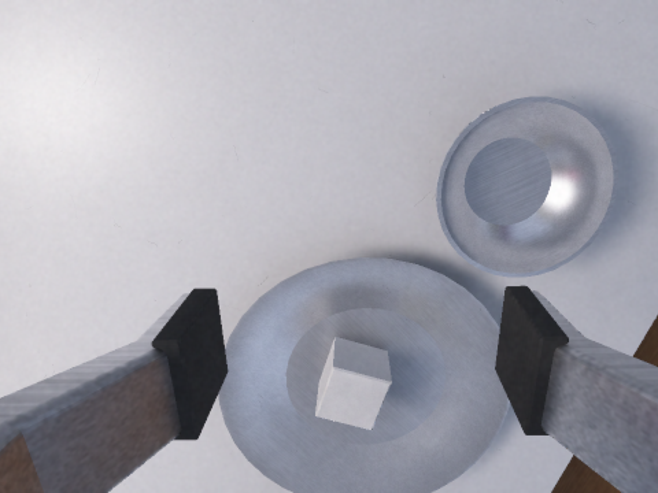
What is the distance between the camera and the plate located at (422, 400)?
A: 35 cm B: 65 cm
A: 35 cm
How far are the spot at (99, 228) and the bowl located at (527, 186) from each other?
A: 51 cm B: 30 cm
B: 30 cm
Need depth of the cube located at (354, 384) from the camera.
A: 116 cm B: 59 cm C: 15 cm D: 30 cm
D: 30 cm
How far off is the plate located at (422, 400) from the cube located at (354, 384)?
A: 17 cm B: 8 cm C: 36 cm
B: 8 cm
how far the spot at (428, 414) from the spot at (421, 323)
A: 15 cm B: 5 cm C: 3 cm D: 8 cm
D: 8 cm
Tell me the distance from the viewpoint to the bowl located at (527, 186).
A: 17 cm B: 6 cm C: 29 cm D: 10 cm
C: 29 cm
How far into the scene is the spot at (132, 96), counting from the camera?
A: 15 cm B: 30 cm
B: 30 cm
